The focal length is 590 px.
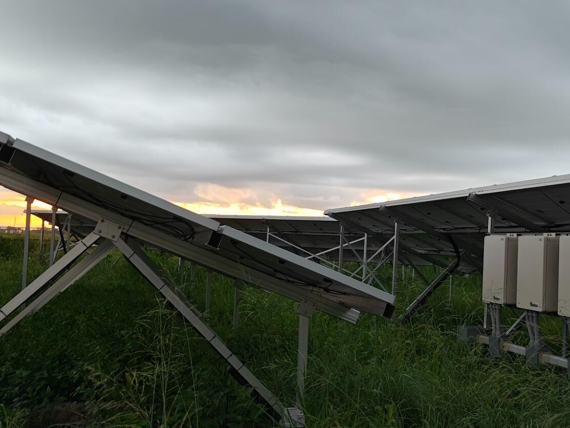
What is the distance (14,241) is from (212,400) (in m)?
23.5

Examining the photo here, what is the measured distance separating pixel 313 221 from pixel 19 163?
979cm

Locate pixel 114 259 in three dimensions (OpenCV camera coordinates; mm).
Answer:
(-3868, 1063, 14289)

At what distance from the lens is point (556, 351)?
7.07 meters

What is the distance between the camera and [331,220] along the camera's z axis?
42.0 feet

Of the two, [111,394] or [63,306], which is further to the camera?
[63,306]

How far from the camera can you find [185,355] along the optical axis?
4821 mm

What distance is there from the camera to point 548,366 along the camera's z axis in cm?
543

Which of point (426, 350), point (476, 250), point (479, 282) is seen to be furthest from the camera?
point (479, 282)

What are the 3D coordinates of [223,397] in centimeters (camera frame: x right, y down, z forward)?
(-42, 128, 420)

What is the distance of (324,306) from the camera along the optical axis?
13.2ft

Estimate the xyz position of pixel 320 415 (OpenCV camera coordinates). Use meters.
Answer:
(0.23, 1.29, 3.76)

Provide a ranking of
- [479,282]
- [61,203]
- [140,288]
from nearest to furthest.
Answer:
[61,203] → [140,288] → [479,282]

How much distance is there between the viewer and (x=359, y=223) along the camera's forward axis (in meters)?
11.3

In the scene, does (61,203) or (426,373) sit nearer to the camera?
(61,203)

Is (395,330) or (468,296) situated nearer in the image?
(395,330)

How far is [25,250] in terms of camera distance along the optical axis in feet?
35.1

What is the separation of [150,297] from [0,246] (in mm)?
17406

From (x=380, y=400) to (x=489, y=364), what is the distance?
164cm

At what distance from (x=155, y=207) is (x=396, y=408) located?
217 centimetres

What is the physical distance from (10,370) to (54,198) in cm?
220

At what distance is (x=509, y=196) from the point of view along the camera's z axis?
612cm

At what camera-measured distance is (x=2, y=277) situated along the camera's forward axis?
12887 mm
